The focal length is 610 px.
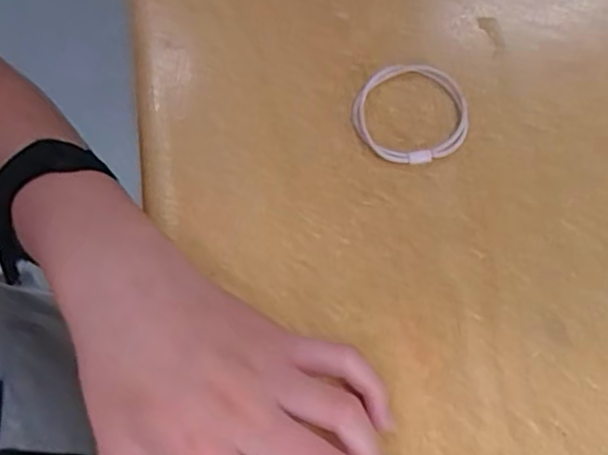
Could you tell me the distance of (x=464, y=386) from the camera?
0.822ft

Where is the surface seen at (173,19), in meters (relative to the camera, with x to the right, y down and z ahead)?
(-0.068, -0.112, 0.342)

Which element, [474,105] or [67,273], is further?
[474,105]

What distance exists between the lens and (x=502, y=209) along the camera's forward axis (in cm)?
27.8

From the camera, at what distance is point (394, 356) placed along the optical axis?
260 mm

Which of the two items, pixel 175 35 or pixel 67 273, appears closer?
pixel 67 273

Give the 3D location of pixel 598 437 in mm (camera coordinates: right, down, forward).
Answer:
(122, 87, 237)

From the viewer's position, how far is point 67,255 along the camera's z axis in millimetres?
255

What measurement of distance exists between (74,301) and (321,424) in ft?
0.352

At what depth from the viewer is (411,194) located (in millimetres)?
285

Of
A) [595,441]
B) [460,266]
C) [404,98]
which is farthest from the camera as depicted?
[404,98]

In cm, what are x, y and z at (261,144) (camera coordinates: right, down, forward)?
(-2.0, -4.0, 30.3)

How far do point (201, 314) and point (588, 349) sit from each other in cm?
16.5

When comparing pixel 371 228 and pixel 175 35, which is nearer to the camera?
pixel 371 228

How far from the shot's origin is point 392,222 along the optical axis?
0.283m

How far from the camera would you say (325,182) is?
0.293 meters

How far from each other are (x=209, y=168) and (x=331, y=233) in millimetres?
68

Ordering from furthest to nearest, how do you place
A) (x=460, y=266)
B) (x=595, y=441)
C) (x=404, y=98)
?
1. (x=404, y=98)
2. (x=460, y=266)
3. (x=595, y=441)

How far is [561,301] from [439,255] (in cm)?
5.8

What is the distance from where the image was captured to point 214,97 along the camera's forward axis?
1.041ft

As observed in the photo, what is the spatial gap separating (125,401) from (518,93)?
227 mm

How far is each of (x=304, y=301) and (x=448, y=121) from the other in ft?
0.368

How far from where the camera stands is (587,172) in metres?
0.280
